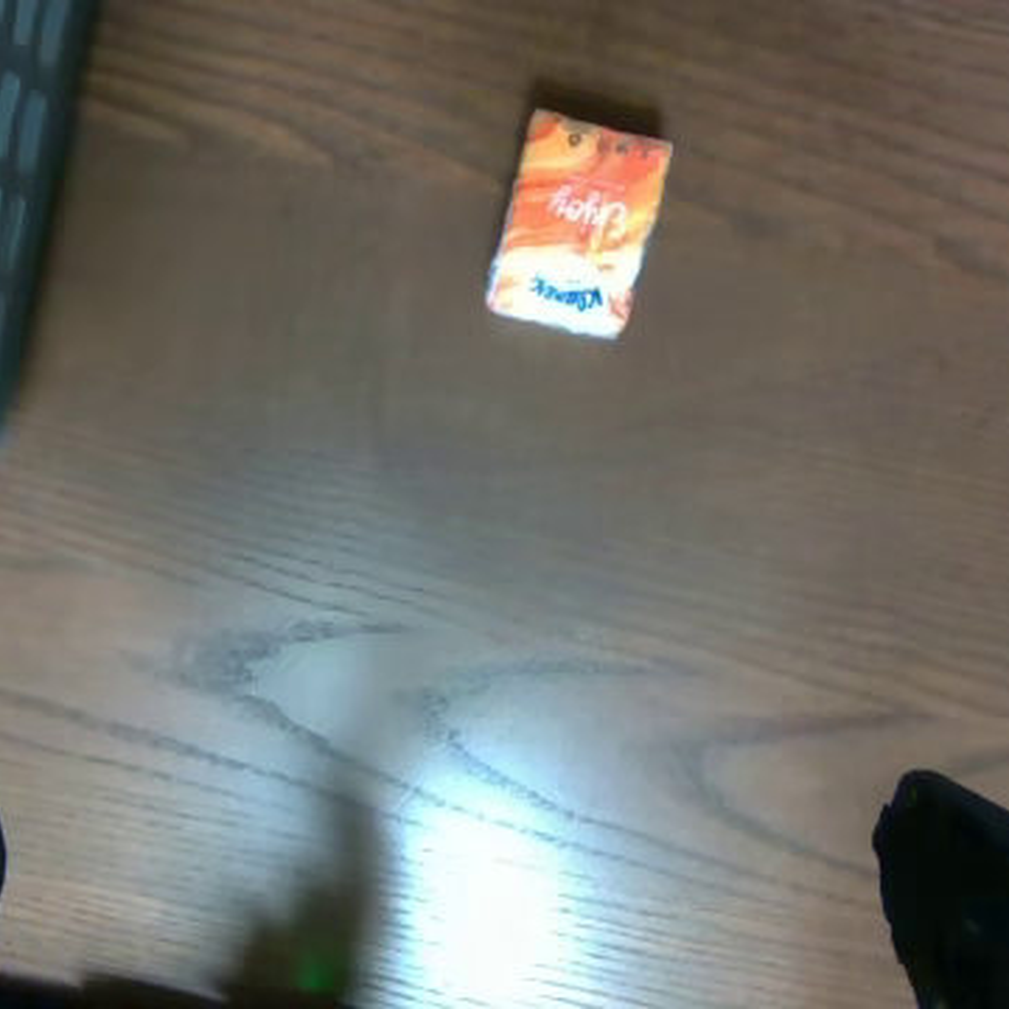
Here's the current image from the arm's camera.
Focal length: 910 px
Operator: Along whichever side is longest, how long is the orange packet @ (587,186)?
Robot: 7.3 cm
